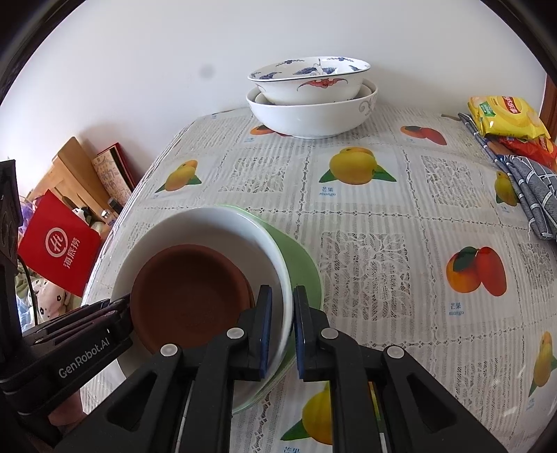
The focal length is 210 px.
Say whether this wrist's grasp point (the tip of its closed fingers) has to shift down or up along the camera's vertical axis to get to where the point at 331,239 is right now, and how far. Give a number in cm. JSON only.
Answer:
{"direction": "up", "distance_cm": 3.5}

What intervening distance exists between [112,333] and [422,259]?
0.23 meters

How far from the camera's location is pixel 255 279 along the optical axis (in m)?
0.12

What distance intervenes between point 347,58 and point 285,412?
0.46 m

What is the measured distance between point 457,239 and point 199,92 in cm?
53.2

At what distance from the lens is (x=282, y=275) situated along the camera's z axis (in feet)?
0.32

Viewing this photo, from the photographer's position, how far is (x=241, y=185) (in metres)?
0.25

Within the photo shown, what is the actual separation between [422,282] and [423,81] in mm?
409

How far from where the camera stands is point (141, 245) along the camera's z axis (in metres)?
0.13

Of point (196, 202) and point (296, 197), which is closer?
point (296, 197)

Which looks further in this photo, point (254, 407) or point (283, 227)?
point (283, 227)

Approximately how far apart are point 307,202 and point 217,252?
122mm

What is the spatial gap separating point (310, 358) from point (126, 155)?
2.488ft

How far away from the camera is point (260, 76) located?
0.888 ft

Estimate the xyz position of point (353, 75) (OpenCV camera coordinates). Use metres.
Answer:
(0.085, -0.195, 0.194)

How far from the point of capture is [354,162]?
23.0 cm

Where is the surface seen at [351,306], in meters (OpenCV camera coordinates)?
(0.053, 0.052, 0.153)

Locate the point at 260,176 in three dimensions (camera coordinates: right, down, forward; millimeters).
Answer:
(-26, -73, 250)

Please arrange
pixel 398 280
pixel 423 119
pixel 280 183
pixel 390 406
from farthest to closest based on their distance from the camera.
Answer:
pixel 423 119 → pixel 280 183 → pixel 398 280 → pixel 390 406

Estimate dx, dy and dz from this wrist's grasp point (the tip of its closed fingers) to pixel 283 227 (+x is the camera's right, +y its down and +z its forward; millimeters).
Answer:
(-1, -46, 75)

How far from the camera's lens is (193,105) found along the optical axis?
0.40 meters

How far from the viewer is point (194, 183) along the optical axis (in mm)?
272

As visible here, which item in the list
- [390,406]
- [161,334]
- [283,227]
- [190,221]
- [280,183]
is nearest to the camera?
[390,406]

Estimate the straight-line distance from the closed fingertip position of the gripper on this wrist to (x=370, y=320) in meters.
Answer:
0.07

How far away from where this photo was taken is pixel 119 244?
23.9cm

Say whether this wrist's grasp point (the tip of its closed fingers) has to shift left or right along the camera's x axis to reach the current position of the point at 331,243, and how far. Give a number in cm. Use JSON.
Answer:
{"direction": "right", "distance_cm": 4.1}

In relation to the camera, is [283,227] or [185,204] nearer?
[283,227]
